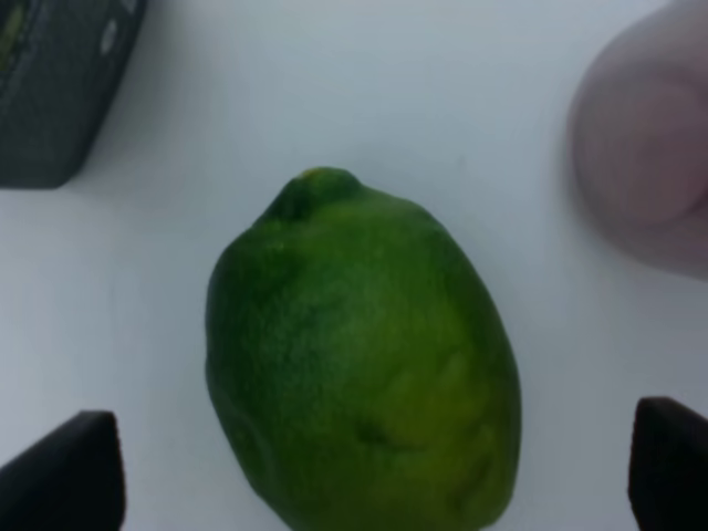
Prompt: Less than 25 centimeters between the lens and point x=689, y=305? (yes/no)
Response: Yes

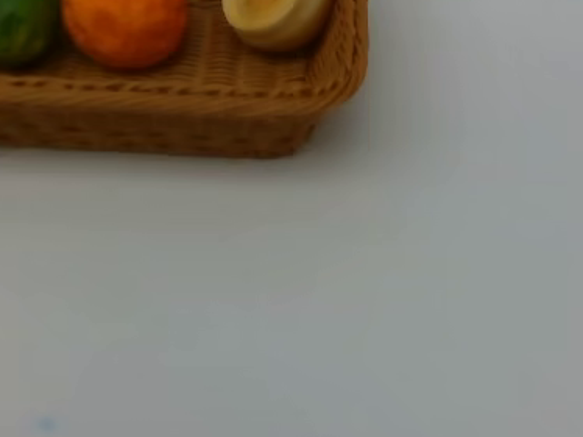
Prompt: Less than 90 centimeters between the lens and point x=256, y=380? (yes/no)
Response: Yes

